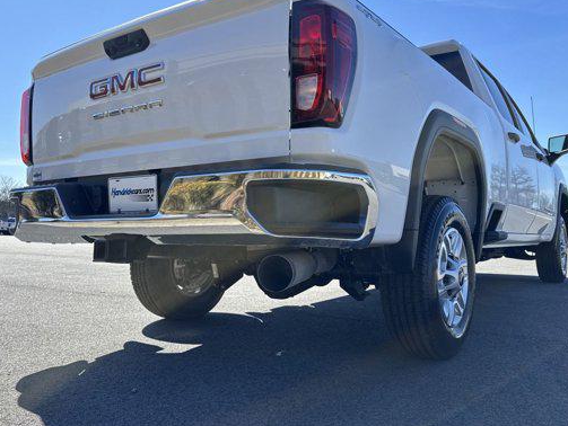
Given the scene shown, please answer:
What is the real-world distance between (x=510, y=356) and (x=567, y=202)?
196 inches

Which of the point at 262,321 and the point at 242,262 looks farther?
the point at 262,321

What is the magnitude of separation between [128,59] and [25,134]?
109cm

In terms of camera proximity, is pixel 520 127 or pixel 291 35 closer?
pixel 291 35

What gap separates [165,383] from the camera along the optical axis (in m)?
2.78

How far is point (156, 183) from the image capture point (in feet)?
8.65

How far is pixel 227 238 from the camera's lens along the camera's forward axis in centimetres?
240

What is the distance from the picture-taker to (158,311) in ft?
14.0

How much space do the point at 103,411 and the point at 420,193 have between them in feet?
5.99

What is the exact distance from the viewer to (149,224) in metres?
2.55

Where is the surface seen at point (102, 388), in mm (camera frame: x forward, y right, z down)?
(2721, -906, 874)

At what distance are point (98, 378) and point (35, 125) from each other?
5.26 feet

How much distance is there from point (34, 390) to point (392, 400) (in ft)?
5.70

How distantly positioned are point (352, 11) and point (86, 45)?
158 cm

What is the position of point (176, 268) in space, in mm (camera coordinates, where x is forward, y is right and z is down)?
(4248, -838, 436)

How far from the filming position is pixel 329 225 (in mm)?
2259

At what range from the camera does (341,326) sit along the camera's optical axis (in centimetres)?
417

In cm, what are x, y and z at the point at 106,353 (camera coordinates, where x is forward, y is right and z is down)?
(339, -110, 87)

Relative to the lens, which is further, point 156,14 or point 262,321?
point 262,321

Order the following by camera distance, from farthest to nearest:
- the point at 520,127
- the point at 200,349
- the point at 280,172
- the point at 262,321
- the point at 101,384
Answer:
the point at 520,127, the point at 262,321, the point at 200,349, the point at 101,384, the point at 280,172

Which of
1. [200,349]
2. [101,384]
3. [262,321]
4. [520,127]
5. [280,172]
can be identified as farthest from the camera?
[520,127]

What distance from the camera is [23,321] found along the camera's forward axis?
4.38 m

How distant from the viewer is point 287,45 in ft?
7.54
